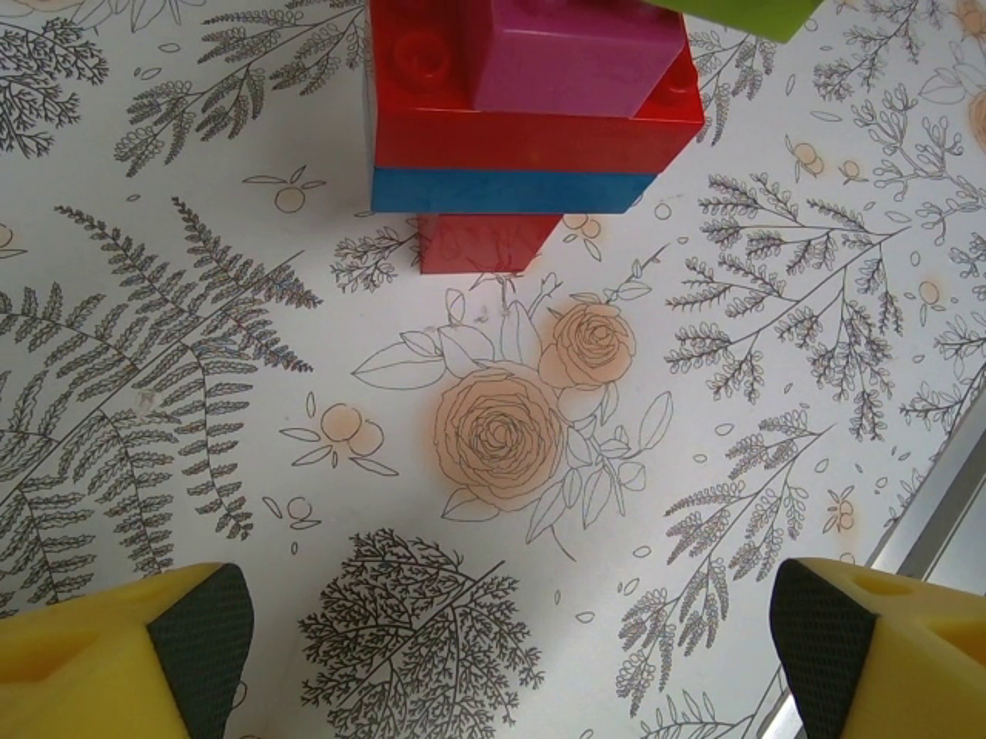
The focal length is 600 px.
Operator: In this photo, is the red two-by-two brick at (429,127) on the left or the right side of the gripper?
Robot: Left.
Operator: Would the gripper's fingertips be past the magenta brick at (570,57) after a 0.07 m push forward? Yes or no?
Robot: Yes.
